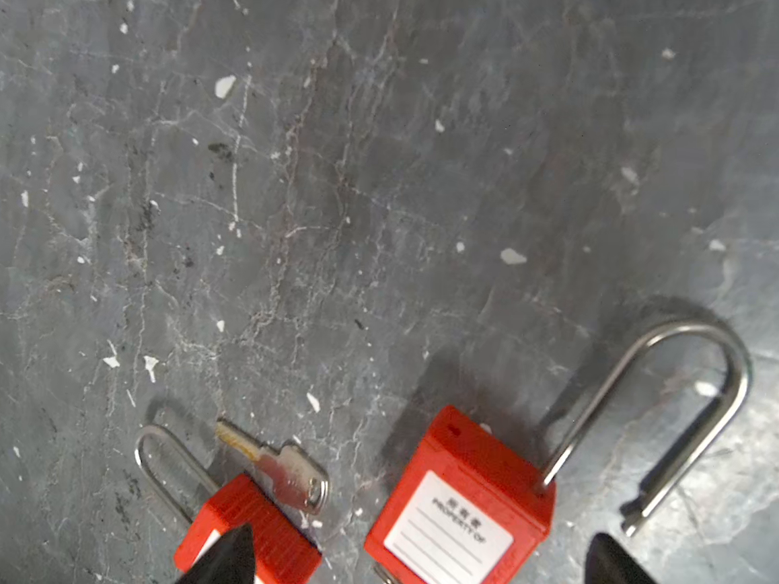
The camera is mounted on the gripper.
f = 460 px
If this photo were mirrored left-to-right, would the red padlock at (x=457, y=539) then appear to the left of the loose key at (x=282, y=467)? Return JSON.
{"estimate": "yes"}
If a reach ended at the red padlock at (x=457, y=539) instead of the loose key at (x=282, y=467), which way must the arm go to fix it, right or left? Return JSON.
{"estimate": "left"}
